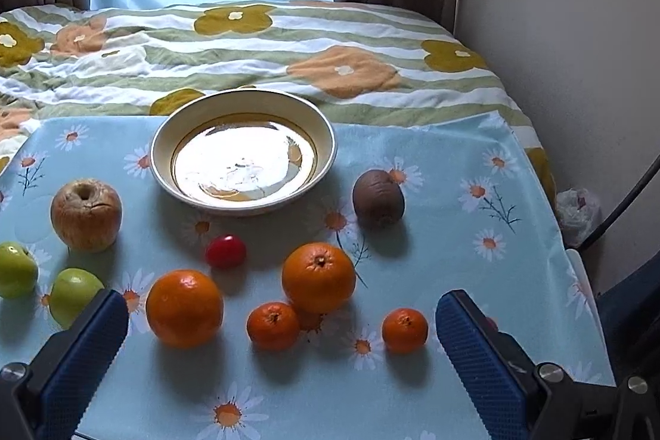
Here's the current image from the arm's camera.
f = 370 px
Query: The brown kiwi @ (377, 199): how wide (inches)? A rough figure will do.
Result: 2 in
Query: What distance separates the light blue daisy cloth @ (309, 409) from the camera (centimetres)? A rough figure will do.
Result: 23 cm
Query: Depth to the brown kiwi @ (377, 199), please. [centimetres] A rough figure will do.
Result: 33 cm
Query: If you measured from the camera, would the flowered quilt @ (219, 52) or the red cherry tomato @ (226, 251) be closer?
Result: The red cherry tomato
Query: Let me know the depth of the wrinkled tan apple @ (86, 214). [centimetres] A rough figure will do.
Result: 29 cm
